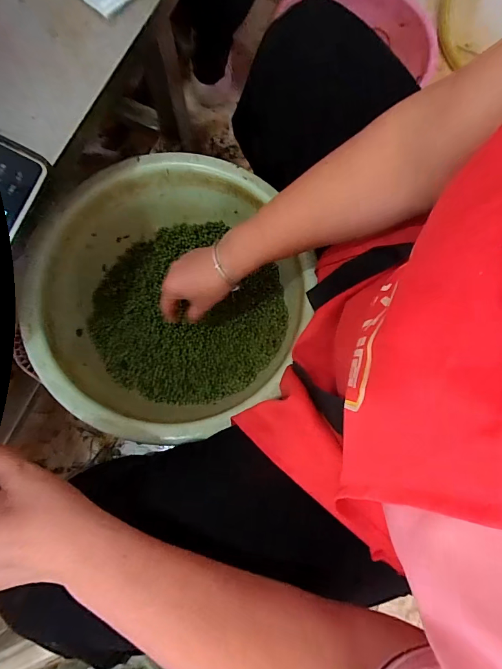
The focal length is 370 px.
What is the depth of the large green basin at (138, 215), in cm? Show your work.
Endpoints: (18, 308), (311, 308)
Actual span ≈ 42.2 cm
Apparent span = 311 − 18 = 293 px
Distance = focal length × actual span / apparent span = 370 × 42.2 / 293 = 53.3 cm
